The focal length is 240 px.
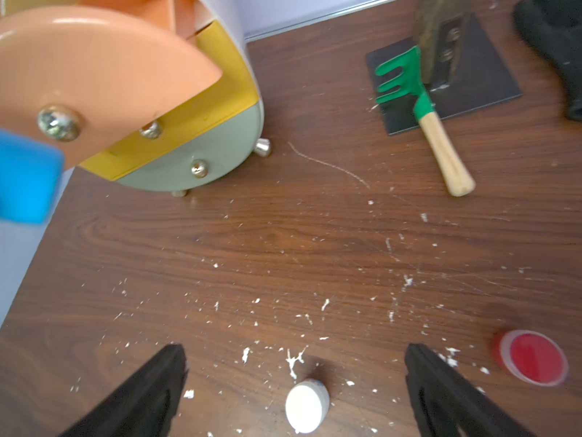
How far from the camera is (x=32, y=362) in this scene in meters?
0.38

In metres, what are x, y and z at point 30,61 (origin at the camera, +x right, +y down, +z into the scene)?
(-0.155, -0.087, 0.139)

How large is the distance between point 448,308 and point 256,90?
28.4 centimetres

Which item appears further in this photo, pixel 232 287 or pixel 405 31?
pixel 405 31

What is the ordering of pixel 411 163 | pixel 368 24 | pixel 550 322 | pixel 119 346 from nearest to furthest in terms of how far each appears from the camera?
pixel 550 322
pixel 411 163
pixel 119 346
pixel 368 24

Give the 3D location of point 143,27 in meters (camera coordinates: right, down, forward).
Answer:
(-0.091, -0.109, 0.146)

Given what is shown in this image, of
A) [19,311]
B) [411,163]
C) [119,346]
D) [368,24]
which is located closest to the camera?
[411,163]

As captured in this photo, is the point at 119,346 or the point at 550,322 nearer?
the point at 550,322

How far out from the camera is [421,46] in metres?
0.28

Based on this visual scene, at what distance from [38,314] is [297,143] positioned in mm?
537

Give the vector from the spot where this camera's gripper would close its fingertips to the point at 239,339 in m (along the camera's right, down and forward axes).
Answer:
(-0.059, 0.084, 0.194)

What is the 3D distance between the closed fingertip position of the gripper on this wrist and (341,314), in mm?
184

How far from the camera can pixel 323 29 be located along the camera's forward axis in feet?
1.43

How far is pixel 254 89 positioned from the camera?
0.870 feet

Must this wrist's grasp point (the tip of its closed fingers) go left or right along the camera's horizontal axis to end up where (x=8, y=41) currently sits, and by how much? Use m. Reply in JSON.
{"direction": "left", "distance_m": 0.155}

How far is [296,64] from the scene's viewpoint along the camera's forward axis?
429mm

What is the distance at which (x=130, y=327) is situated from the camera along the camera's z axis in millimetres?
346

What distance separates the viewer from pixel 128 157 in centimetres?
27.9

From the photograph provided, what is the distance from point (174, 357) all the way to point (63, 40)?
0.18 m

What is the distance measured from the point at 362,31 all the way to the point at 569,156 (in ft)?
1.03

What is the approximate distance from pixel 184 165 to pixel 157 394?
287mm

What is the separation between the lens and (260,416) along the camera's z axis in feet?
0.83

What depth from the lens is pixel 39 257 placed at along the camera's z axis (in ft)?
1.58

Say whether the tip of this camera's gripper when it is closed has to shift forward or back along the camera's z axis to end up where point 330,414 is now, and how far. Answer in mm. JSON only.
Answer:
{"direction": "forward", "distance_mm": 141}

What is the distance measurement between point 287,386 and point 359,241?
16.5cm

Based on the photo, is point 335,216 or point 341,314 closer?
point 341,314

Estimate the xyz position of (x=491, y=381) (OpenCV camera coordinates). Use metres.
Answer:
(0.167, 0.128, 0.210)
